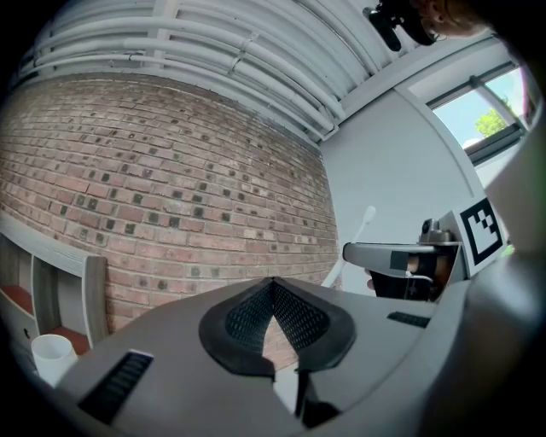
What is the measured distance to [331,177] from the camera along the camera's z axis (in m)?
1.19

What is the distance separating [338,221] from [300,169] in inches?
21.70

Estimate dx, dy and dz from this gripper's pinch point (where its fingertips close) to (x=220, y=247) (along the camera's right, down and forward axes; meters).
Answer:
(-0.211, 0.072, 0.377)

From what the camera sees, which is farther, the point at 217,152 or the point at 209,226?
the point at 217,152

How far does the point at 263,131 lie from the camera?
2.802 feet

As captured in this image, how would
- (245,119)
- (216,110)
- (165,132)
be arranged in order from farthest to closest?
(245,119), (216,110), (165,132)

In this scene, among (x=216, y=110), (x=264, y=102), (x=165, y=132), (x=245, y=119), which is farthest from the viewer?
(x=264, y=102)

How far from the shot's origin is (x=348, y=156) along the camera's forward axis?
1.07m

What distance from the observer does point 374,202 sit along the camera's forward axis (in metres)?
0.83

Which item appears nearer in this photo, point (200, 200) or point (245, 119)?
point (200, 200)

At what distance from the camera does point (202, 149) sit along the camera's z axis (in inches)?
21.64

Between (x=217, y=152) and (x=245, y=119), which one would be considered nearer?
(x=217, y=152)

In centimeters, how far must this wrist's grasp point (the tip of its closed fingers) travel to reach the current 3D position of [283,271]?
56.4

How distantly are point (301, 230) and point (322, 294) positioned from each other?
730 millimetres

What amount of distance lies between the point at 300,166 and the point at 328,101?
57.0 centimetres

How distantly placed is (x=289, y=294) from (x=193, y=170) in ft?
2.00

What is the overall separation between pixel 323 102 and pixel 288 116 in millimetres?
359

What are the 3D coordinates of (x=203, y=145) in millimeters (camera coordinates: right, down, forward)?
(-342, -357, 556)

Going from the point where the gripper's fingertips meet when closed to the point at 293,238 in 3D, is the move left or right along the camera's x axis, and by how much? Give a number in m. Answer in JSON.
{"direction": "right", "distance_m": 0.114}

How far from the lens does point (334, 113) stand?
83.4cm

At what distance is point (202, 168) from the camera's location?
1.734 feet

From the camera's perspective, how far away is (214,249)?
1.557 feet

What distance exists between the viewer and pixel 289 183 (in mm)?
842

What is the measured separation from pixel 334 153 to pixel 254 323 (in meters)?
1.50

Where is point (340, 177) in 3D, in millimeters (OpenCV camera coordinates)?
(652, -364, 1104)

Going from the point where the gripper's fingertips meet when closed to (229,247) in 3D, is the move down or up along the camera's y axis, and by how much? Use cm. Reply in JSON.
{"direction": "down", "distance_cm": 7.3}

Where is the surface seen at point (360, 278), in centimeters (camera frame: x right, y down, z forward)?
(66.4, 46.6, 79.8)
